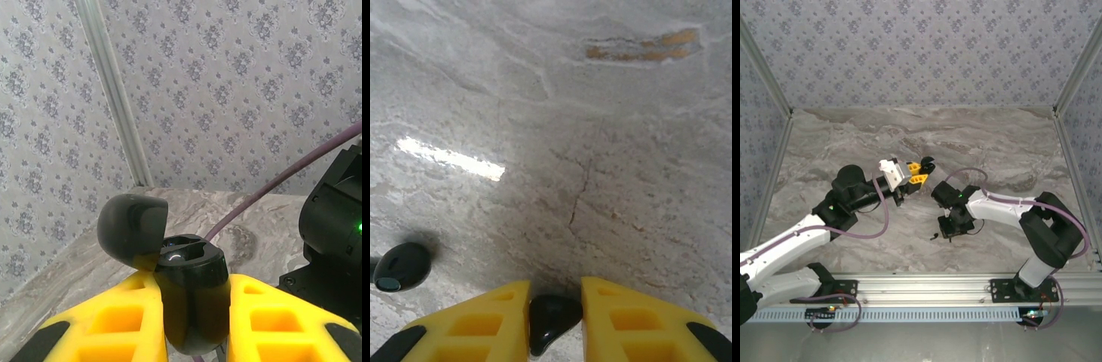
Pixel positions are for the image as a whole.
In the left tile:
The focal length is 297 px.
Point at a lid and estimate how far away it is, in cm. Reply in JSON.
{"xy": [132, 226], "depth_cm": 7.7}
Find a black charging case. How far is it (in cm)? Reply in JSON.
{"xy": [190, 294], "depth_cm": 7.4}
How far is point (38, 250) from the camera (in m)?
0.646
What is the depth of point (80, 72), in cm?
73.4
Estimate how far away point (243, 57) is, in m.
0.646
